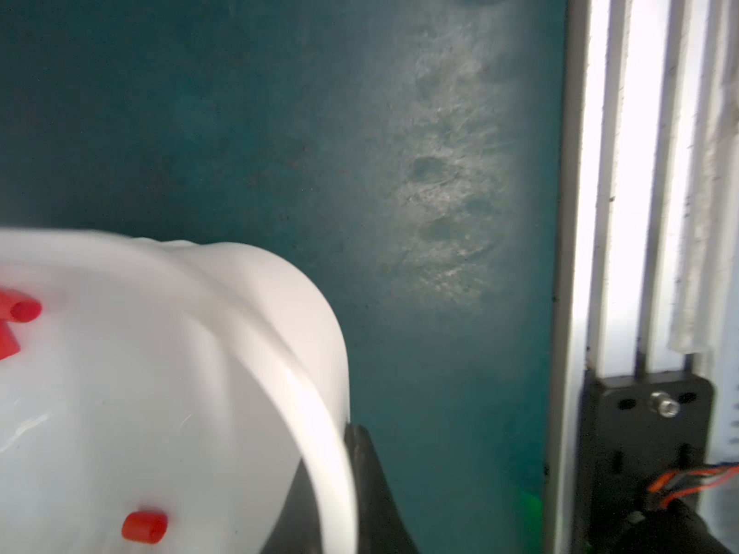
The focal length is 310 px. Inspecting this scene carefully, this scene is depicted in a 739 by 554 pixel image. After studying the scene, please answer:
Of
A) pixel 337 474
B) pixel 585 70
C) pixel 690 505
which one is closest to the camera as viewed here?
pixel 337 474

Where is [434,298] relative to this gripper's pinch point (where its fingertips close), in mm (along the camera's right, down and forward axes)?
(43, -38, 76)

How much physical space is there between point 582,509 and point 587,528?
11mm

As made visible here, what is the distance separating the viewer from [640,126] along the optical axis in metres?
0.171

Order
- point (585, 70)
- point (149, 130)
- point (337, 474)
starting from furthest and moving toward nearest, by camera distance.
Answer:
point (585, 70) > point (149, 130) > point (337, 474)

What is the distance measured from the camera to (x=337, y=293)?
0.532 feet

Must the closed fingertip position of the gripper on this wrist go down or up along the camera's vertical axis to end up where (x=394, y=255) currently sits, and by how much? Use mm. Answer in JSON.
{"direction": "up", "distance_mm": 60}

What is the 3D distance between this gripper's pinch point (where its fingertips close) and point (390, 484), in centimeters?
11.6

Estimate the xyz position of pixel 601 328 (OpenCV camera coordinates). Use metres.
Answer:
(0.129, 0.027, 0.187)

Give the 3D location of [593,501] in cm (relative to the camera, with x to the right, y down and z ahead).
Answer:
(12.8, 12.1, 19.3)

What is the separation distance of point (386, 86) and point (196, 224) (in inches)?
4.36

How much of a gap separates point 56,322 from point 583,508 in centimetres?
28.8

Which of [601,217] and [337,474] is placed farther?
[601,217]

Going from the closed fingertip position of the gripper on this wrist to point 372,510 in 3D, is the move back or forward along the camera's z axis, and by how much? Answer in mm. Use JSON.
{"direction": "back", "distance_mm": 32}

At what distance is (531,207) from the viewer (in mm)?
171

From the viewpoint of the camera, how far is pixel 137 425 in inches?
5.14

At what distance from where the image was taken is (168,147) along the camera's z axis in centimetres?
13.7

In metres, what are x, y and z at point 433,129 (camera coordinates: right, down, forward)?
(0.031, -0.068, 0.155)

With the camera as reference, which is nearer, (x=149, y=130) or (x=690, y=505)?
(x=149, y=130)

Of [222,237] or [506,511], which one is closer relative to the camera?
[222,237]

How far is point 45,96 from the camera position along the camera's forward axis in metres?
0.125

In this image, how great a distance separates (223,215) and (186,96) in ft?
0.172

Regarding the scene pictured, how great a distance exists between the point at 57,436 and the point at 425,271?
184 mm

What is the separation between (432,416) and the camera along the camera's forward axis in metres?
0.184

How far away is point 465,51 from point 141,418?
218 mm

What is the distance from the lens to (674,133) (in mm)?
175

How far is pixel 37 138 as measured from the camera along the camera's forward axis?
5.00 inches
